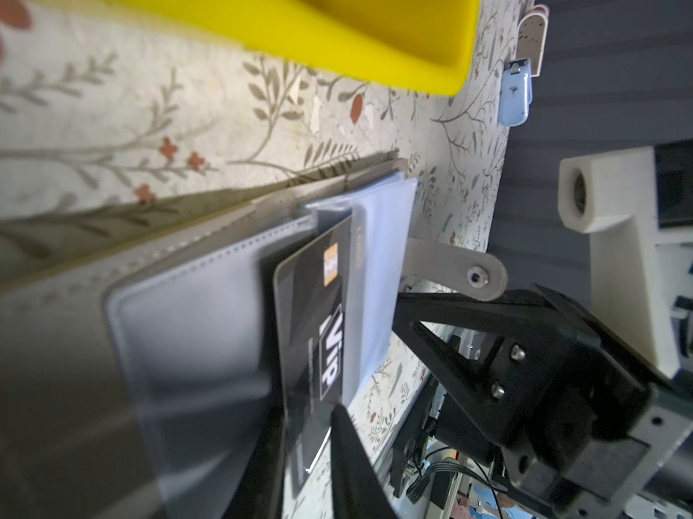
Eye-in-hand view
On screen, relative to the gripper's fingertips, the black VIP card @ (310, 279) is higher.
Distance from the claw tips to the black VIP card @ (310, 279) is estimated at 4.5 centimetres.
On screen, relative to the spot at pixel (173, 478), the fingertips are higher.
